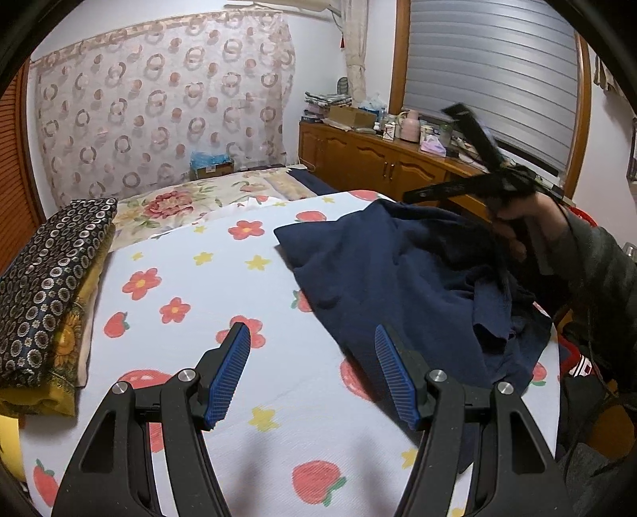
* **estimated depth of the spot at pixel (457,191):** 23.3 centimeters
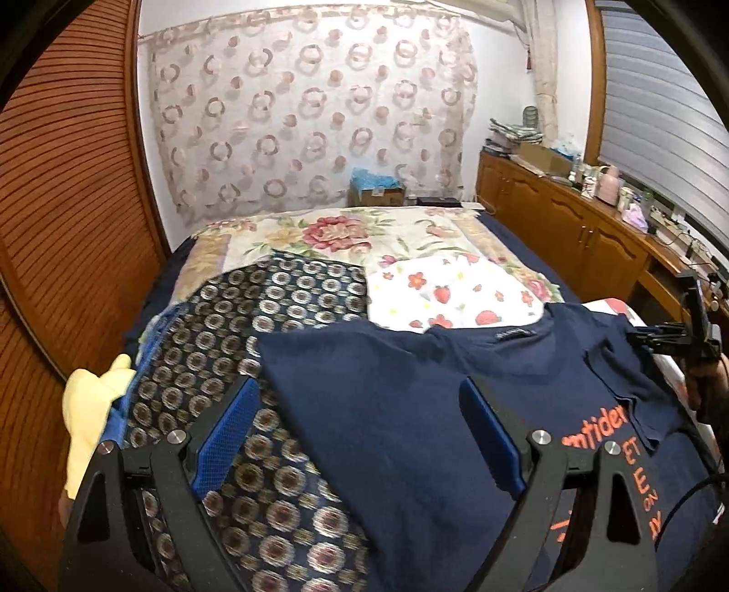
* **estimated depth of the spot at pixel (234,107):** 133.6 centimeters
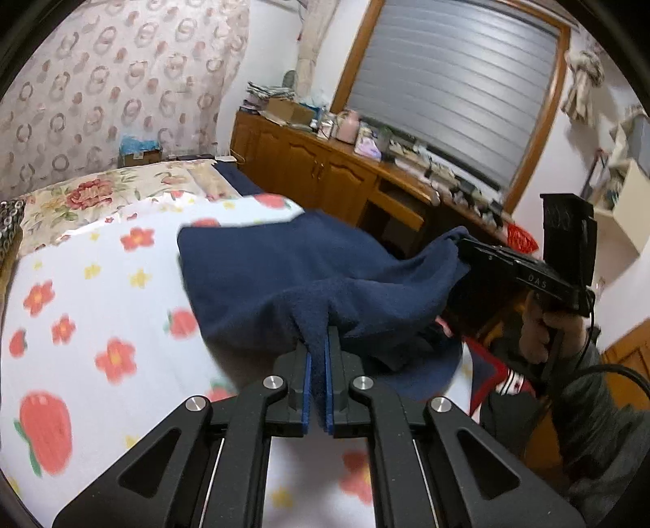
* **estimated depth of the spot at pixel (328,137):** 148.5 centimeters
